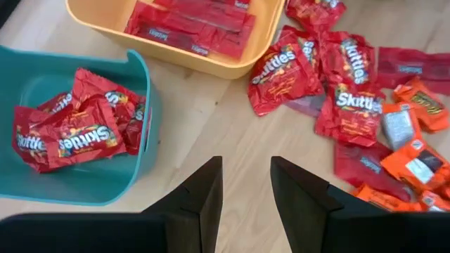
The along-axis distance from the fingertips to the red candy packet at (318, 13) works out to 8 in.
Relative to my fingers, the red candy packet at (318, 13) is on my right.
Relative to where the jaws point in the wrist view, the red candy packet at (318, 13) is 4 in up.
